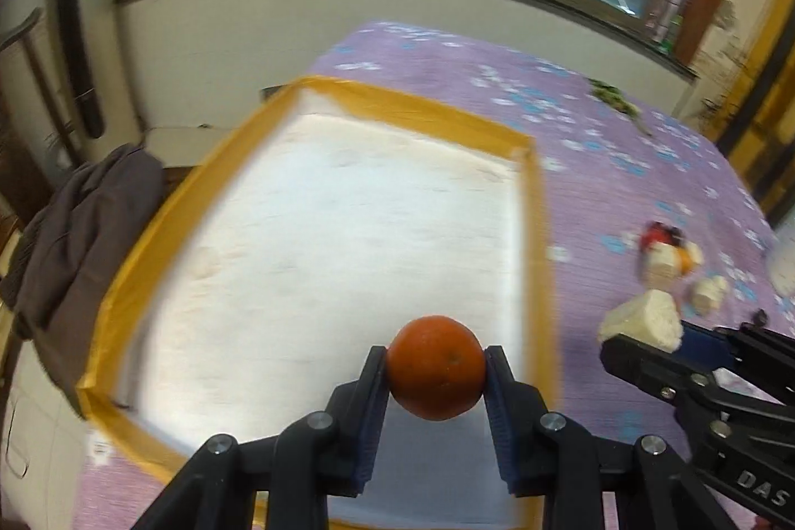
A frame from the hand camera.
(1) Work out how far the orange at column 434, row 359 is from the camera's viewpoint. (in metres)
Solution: It's roughly 0.100 metres from the lens.
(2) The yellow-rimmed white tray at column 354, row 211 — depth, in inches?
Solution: I'd say 9.5 inches.
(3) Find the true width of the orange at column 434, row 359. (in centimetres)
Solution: I'd say 3.1 centimetres.
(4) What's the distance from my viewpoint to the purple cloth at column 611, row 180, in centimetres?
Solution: I'd say 35.7 centimetres.
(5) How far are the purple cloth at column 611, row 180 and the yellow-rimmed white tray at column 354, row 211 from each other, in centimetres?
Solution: Estimated: 29.8 centimetres.
